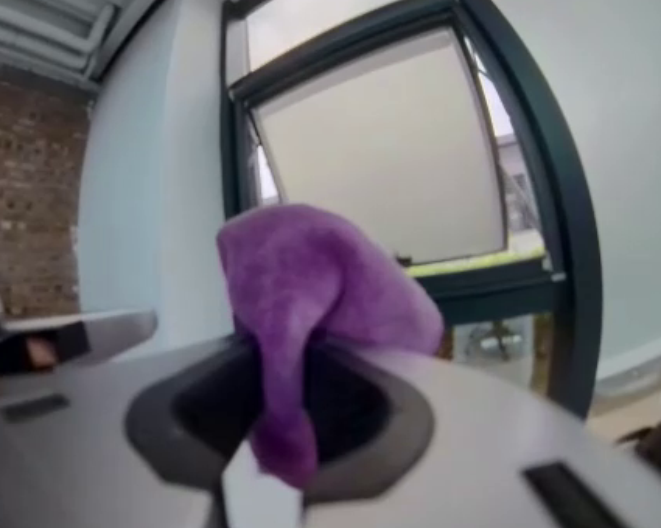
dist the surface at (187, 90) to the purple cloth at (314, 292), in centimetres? 85.2 centimeters.
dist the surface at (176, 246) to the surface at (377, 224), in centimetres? 66.3 centimeters.
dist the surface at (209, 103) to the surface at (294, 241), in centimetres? 87.4 centimeters.
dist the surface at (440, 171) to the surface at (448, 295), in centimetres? 42.3 centimeters.
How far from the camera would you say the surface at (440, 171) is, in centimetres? 70.9 centimeters.
